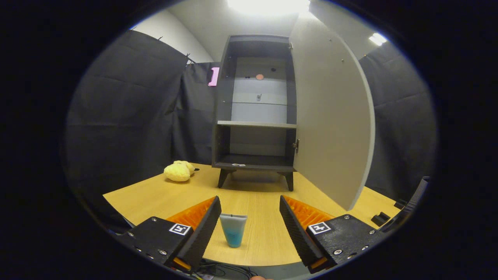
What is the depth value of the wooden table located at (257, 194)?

Approx. 48.4cm

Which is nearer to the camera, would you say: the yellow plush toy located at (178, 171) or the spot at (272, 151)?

The yellow plush toy located at (178, 171)

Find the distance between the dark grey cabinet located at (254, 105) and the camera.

Approx. 75.2cm

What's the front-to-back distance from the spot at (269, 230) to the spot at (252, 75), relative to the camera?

Approx. 47.0cm

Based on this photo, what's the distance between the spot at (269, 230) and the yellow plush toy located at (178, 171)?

Approx. 47.6cm

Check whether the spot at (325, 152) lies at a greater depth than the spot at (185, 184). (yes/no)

No

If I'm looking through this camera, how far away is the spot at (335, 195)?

Approx. 20.3cm

